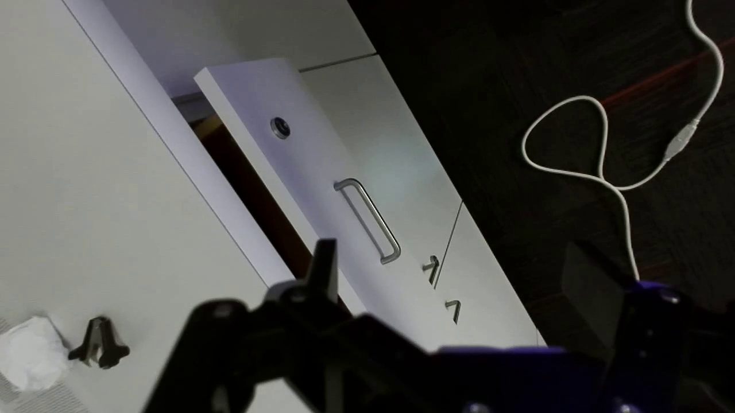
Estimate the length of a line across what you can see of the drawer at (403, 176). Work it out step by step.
Actual size: about 44.3 cm
Edge pixels: (339, 64), (445, 250)
Size in the image = sqrt((445 - 339)^2 + (250 - 64)^2) = 214 px
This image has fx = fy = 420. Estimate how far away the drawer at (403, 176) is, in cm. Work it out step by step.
Distance = focal length * actual size / size in the image = 420 * 44.3 / 214 = 86.9 cm
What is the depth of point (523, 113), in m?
1.122
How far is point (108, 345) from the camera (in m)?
0.486
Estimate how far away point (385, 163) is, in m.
0.844
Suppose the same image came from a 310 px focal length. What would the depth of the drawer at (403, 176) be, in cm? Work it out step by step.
Distance = focal length * actual size / size in the image = 310 * 44.3 / 214 = 64.2 cm
